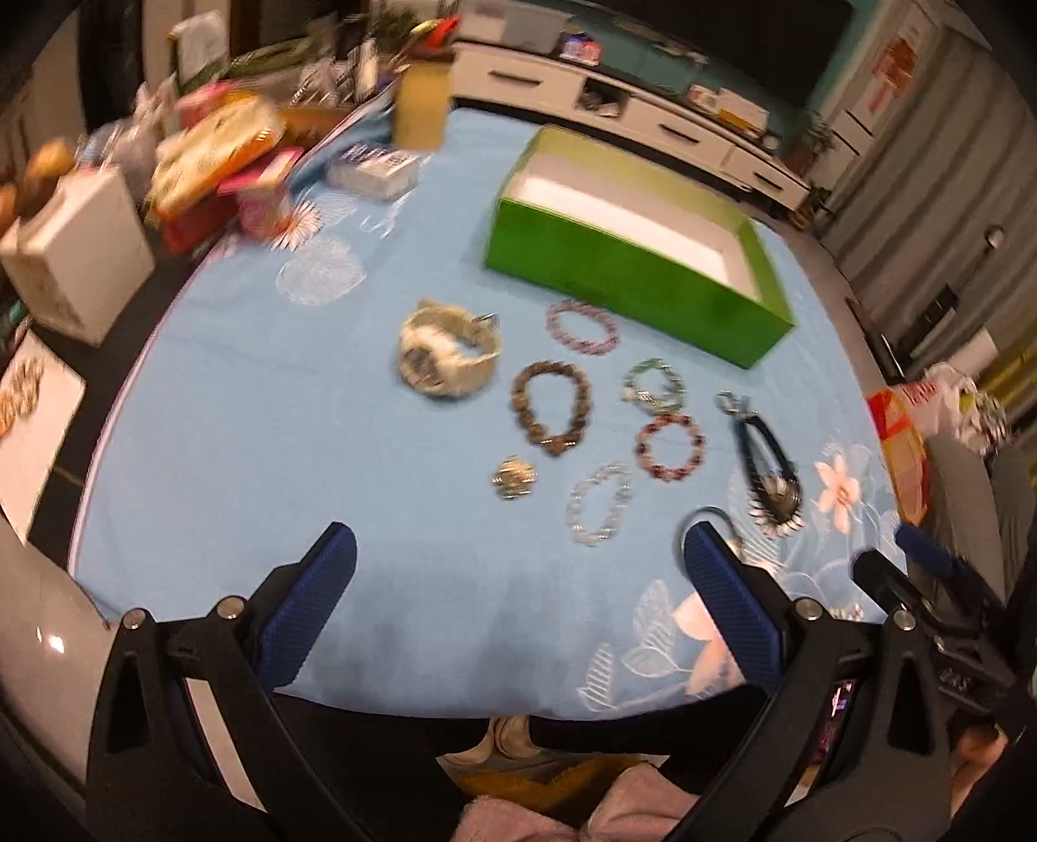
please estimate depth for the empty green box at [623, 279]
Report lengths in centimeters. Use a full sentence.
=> From the viewpoint of this photo, the empty green box at [623, 279] is 29.7 centimeters away.
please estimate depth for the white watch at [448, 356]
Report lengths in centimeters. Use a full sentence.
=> From the viewpoint of this photo, the white watch at [448, 356] is 22.3 centimeters away.
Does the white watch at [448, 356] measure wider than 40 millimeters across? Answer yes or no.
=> Yes.
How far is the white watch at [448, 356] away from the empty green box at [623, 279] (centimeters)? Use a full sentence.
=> The empty green box at [623, 279] lies at a distance from the white watch at [448, 356] of about 16.1 centimeters.
